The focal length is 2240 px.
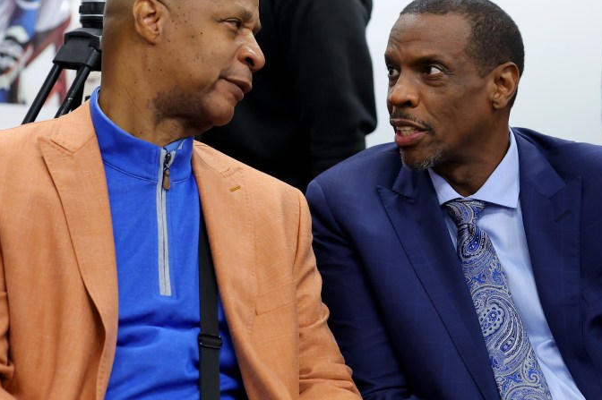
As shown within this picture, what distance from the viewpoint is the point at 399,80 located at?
198 inches

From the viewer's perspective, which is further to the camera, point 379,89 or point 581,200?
point 379,89

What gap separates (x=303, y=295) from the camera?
4502 millimetres

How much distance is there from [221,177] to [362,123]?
166 cm

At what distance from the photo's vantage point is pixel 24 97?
7760 mm

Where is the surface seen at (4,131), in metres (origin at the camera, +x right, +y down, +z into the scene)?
(-0.56, -0.13, 4.22)

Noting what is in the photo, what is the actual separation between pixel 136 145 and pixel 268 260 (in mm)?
361

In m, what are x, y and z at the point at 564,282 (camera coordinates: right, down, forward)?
(0.55, 0.17, 4.67)

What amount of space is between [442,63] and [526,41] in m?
3.65

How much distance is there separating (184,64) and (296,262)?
0.48 metres

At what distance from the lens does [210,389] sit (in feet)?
13.2

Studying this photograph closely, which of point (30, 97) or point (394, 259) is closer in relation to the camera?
point (394, 259)

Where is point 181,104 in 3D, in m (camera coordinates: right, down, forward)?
(-0.23, -0.19, 4.40)

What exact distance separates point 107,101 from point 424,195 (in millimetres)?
788

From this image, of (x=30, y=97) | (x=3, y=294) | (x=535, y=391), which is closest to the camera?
(x=3, y=294)

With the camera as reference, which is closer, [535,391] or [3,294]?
[3,294]

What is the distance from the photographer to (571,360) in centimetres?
460

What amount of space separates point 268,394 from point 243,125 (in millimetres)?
2096

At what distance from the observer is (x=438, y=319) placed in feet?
14.9

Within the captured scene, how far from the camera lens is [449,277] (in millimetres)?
4647

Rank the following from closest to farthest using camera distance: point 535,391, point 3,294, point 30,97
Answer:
point 3,294, point 535,391, point 30,97

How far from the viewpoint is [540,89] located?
28.4ft

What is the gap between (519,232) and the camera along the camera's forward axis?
488cm
